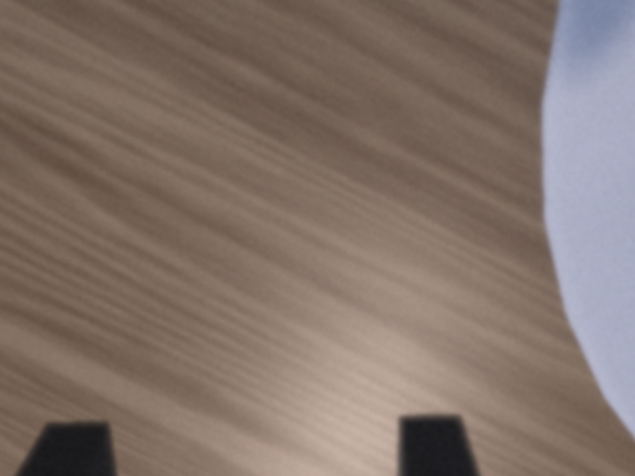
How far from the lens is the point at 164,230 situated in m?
0.171

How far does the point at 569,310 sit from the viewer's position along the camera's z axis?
0.429 feet

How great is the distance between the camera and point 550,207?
0.123 metres

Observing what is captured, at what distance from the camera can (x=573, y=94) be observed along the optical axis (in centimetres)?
11.4

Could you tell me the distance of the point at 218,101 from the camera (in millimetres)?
153

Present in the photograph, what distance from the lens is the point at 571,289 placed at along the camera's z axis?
0.423ft

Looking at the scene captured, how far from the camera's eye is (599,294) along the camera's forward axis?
129mm

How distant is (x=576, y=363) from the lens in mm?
162
